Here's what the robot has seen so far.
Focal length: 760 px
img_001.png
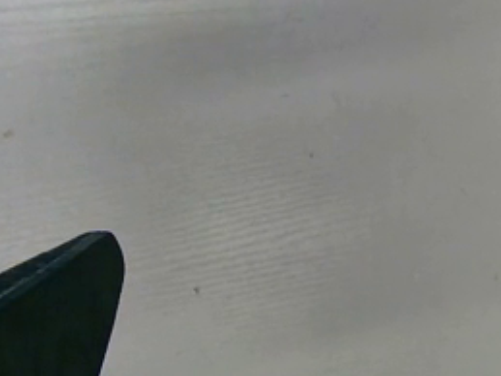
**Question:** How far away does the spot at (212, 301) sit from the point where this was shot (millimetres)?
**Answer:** 314 mm

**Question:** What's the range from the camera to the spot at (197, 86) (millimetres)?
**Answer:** 293 mm

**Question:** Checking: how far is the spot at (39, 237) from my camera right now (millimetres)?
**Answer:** 301 mm

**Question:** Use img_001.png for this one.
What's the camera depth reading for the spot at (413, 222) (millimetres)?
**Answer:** 315 mm

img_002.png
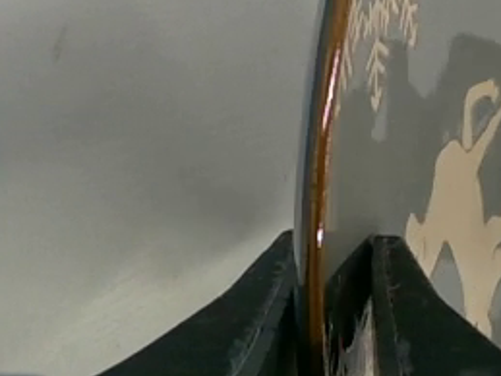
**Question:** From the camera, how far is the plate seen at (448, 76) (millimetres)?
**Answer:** 166 mm

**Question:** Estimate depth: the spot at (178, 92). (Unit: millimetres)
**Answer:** 300 mm

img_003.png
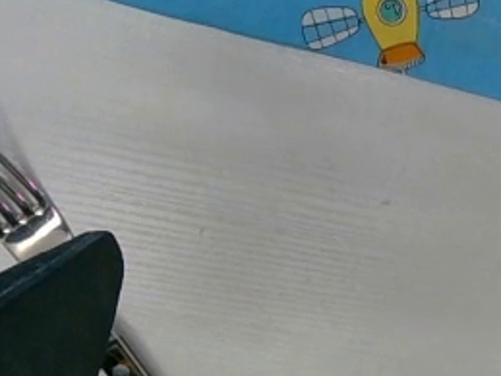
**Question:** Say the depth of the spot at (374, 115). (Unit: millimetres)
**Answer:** 297 mm

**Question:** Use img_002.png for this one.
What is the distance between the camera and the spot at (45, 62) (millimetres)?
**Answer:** 263 mm

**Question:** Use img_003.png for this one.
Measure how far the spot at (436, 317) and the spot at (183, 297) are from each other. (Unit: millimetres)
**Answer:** 106 mm

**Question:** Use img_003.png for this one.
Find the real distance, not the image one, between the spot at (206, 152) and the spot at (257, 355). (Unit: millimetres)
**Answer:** 89 mm

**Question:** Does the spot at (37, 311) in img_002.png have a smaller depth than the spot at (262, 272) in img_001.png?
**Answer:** yes

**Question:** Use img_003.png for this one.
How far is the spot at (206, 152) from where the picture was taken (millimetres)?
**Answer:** 302 mm

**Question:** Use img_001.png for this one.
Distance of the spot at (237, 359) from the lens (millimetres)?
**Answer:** 321 mm

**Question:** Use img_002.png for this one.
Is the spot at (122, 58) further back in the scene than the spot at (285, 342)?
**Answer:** yes

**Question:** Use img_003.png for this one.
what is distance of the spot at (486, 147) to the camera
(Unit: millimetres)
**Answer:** 300 mm

